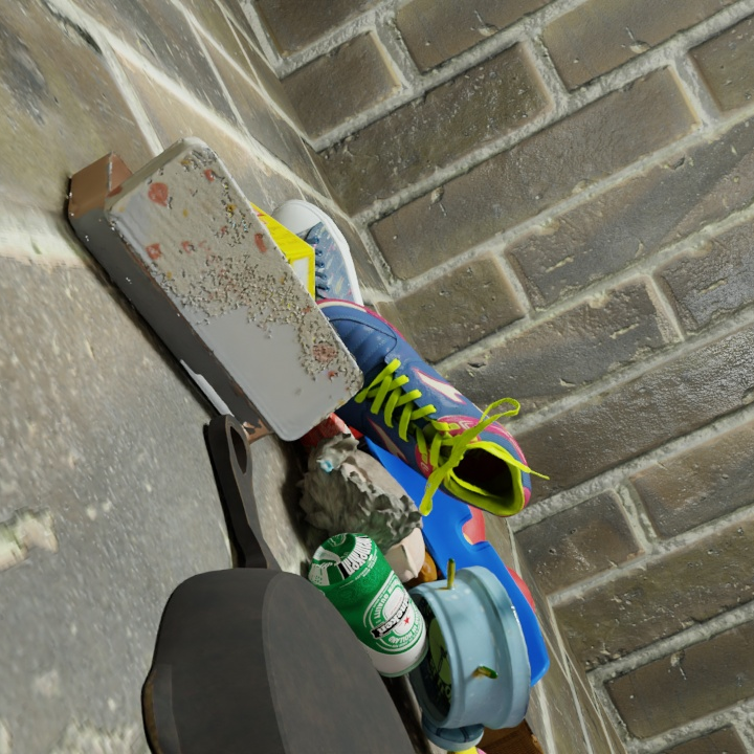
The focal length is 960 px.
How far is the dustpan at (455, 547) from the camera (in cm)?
91.6
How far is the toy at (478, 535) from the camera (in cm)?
109.4
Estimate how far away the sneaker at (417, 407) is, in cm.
75.2
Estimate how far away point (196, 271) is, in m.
0.580
